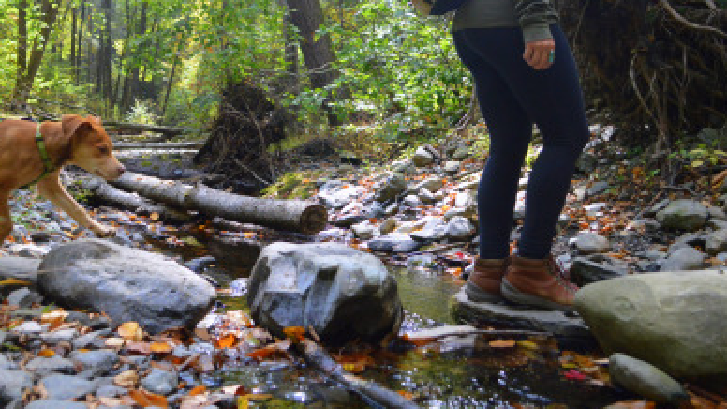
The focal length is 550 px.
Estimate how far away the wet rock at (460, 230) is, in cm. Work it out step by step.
Edge pixels: (445, 230), (475, 230)
Physical span ≈ 28.3 cm
Apparent span = 475 − 445 = 30 px
Depth = focal length × physical span ÷ apparent span = 550 × 28.3 ÷ 30 = 518.8 cm
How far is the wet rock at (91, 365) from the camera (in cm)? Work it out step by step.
Edge pixels: (72, 362), (118, 358)
Physical span ≈ 19.5 cm
Apparent span = √((118 − 72)² + (362 − 358)²) = 46 px
Depth = focal length × physical span ÷ apparent span = 550 × 19.5 ÷ 46 = 233.2 cm
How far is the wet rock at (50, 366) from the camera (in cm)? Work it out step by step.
Edge pixels: (25, 367), (74, 364)
Physical span ≈ 19.6 cm
Apparent span = √((74 − 25)² + (367 − 364)²) = 49 px
Depth = focal length × physical span ÷ apparent span = 550 × 19.6 ÷ 49 = 220.0 cm
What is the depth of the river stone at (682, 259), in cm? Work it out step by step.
Edge pixels: (661, 262), (704, 259)
Physical span ≈ 28.8 cm
Apparent span = √((704 − 661)² + (262 − 259)²) = 43 px
Depth = focal length × physical span ÷ apparent span = 550 × 28.8 ÷ 43 = 368.4 cm
